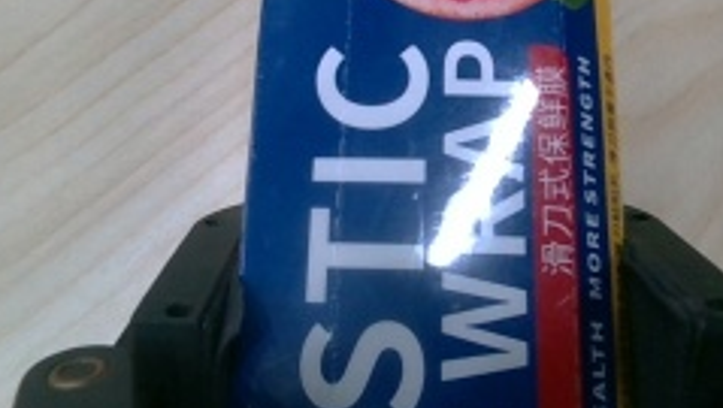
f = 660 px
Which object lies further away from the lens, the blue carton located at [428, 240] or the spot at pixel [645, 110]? the spot at pixel [645, 110]
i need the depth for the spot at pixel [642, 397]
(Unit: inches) ~3.1 in
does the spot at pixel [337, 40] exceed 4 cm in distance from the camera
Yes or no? yes
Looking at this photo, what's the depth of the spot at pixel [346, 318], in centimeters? ~8.1 cm
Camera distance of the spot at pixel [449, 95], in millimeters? ~88 mm
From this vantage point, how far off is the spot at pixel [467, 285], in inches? ~3.2 in
